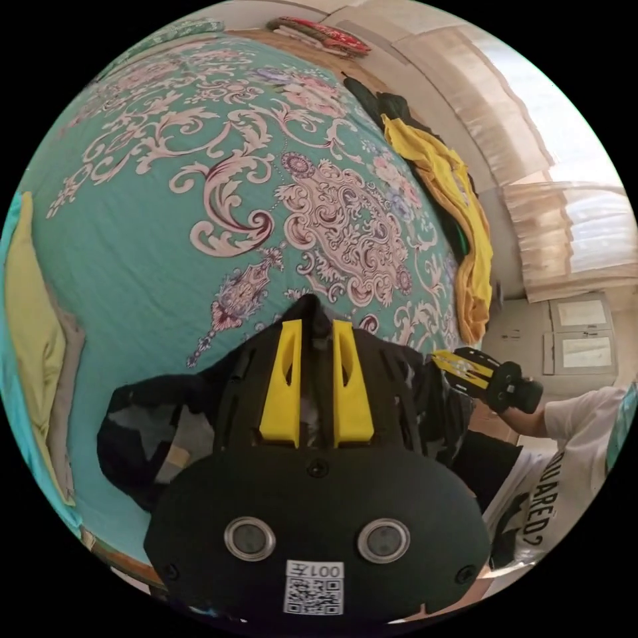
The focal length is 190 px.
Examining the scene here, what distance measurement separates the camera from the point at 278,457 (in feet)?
0.16

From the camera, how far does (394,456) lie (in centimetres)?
4.8

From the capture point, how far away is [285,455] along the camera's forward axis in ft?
0.16

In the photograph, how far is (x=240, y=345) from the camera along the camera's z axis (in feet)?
0.48
